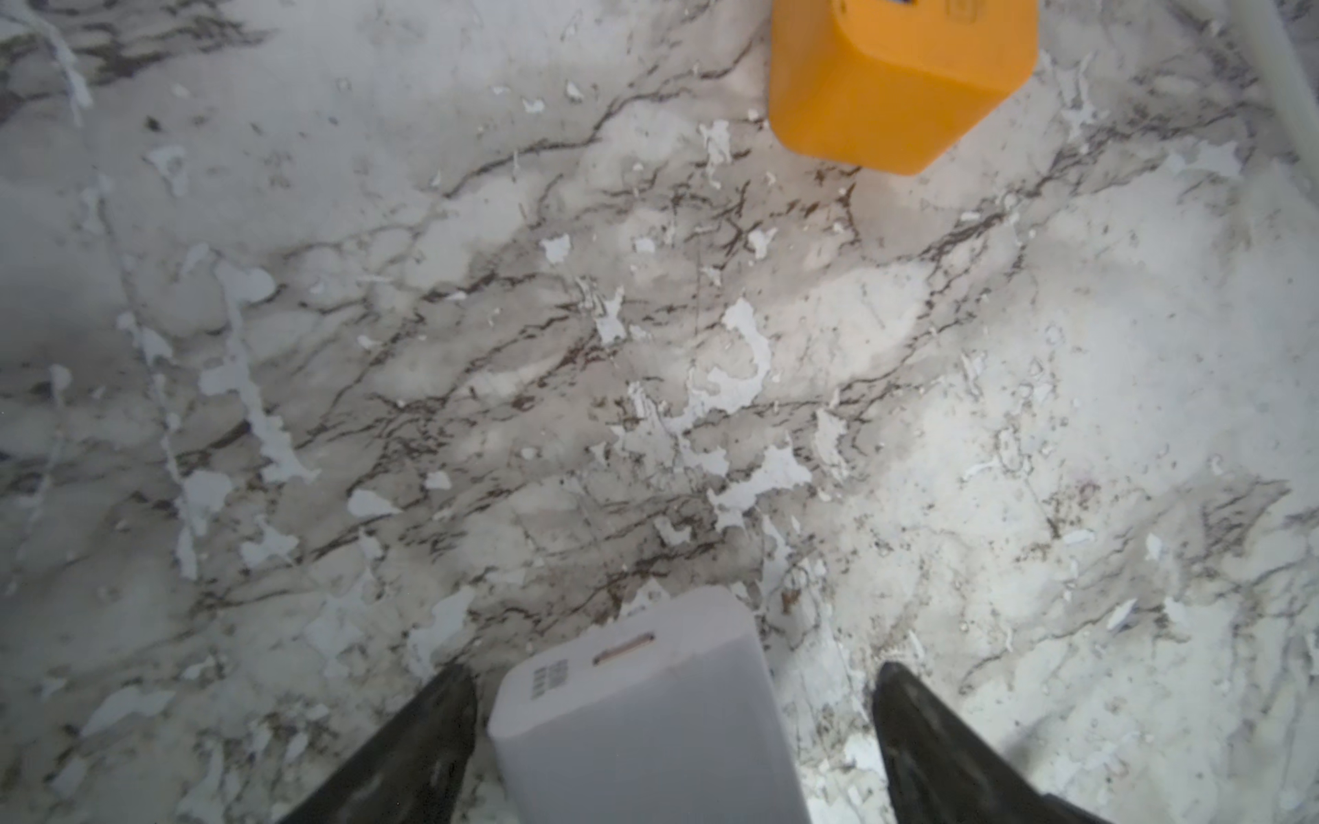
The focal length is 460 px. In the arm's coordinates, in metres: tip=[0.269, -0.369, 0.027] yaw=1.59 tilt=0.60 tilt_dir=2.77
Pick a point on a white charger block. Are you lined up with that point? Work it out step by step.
White charger block: at (642, 721)
Where the gripper would land if it went straight down: (666, 681)
Error right in the picture: about -0.008 m
Error up in the picture: about 0.001 m
Picture right, in the arm's axes = (cos(yaw), sin(yaw)) = (cos(1.59), sin(1.59)) = (-0.019, 1.000)
Picture up, in the arm's axes = (-sin(yaw), cos(yaw)) = (-1.000, -0.019)
Move = error right * picture right + error up * picture up = -0.008 * (-0.019, 1.000) + 0.001 * (-1.000, -0.019) = (-0.001, -0.008) m
Target = tip + move = (0.269, -0.369) + (-0.001, -0.008) = (0.268, -0.377) m
Length of the move = sqrt((-0.001)^2 + (-0.008)^2) = 0.008 m
Lined up (within 0.02 m)? 0.008 < 0.02, so yes
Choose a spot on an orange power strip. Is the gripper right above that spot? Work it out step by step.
Orange power strip: at (899, 77)
Where the gripper would land if it went straight down: (666, 681)
Error right in the picture: about 0.044 m
Error up in the picture: about 0.114 m
Picture right, in the arm's axes = (cos(yaw), sin(yaw)) = (cos(1.59), sin(1.59)) = (-0.019, 1.000)
Picture up, in the arm's axes = (-sin(yaw), cos(yaw)) = (-1.000, -0.019)
Move = error right * picture right + error up * picture up = 0.044 * (-0.019, 1.000) + 0.114 * (-1.000, -0.019) = (-0.115, 0.042) m
Target = tip + move = (0.269, -0.369) + (-0.115, 0.042) = (0.154, -0.327) m
Length of the move = sqrt((-0.115)^2 + 0.042^2) = 0.122 m
Lined up (within 0.02 m)? 0.122 >= 0.02, so no
